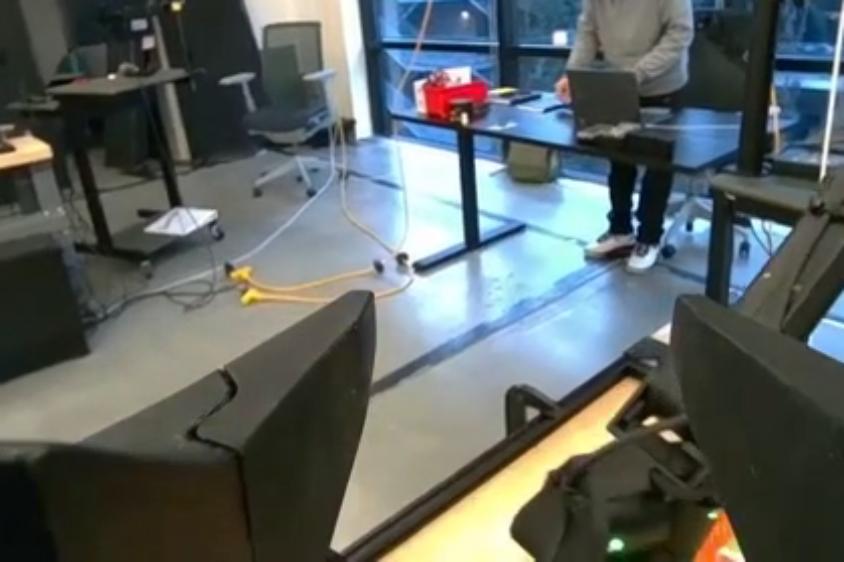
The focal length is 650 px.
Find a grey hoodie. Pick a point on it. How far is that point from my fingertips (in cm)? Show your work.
Where the fingertips would meet: pixel (521, 320), depth ≈ 11.0 cm
Grey hoodie: pixel (637, 11), depth ≈ 259.0 cm
Ahead = object depth - fingertip depth = 259.0 - 11.0 = 248.0 cm
Right of the fingertips ≈ 69.1 cm
Down from the fingertips ≈ -79.5 cm
Distance = √(ahead² + right² + down²) = √(248.0² + 69.1² + (-79.5)²) = 269.4 cm
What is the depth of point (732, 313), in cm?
9.6
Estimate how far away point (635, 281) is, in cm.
308.6
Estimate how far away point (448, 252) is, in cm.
344.4
